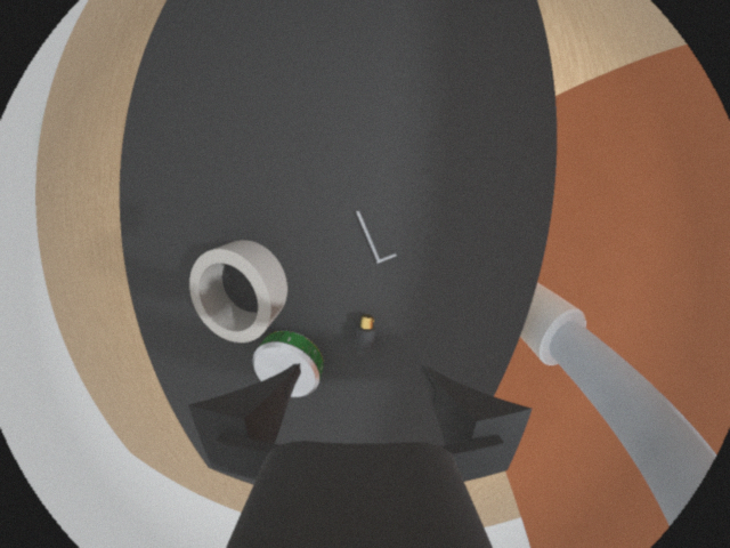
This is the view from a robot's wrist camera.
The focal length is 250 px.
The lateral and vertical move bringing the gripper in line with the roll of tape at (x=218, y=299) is 0.170 metres to the left and 0.024 metres up.
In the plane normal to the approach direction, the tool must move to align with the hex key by 0.010 metres to the right and 0.087 metres up.
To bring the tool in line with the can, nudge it left.
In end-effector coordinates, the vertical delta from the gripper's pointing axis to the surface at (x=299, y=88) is 0.253 metres up.
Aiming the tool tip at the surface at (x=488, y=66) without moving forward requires 0.141 metres to the right and 0.290 metres up.
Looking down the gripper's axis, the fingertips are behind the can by 0.101 metres.
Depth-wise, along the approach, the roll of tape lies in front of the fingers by 0.109 metres.
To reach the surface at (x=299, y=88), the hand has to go left.
